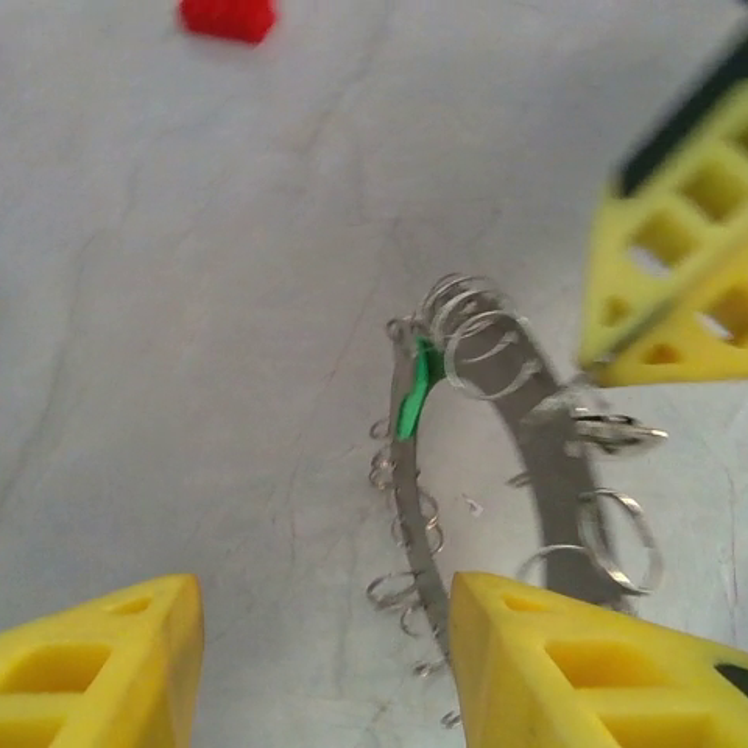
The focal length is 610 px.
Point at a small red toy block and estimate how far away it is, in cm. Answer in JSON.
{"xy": [246, 22], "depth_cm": 41.4}
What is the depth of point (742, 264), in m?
0.107
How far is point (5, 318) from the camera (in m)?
0.357
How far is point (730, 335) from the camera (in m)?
0.121
